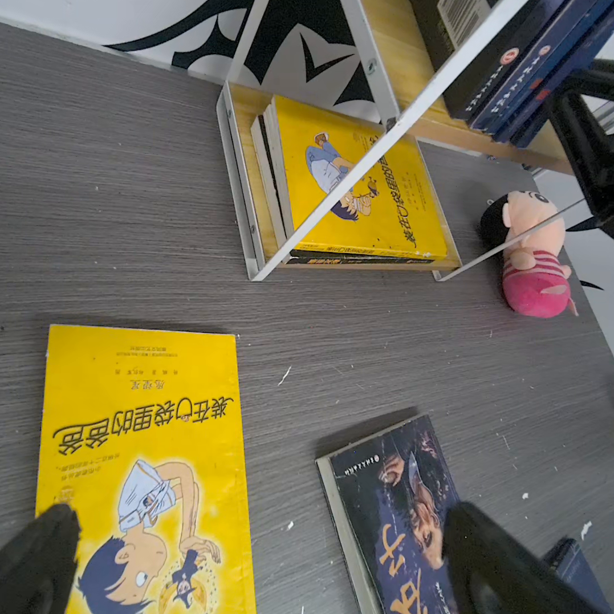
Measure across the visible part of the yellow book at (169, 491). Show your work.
True span ~ 14.2 cm
Endpoints: (36, 502), (246, 486)
Span in the image = sqrt((246 - 36)**2 + (502 - 486)**2) = 211 px
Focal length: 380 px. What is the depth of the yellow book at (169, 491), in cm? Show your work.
Distance from the camera = focal length * true span / span in the image = 380 * 14.2 / 211 = 25.6 cm
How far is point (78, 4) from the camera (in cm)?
38.8
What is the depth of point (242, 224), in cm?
39.3
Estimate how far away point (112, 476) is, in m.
0.259
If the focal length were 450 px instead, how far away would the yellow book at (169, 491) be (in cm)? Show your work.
Distance from the camera = focal length * true span / span in the image = 450 * 14.2 / 211 = 30.3 cm
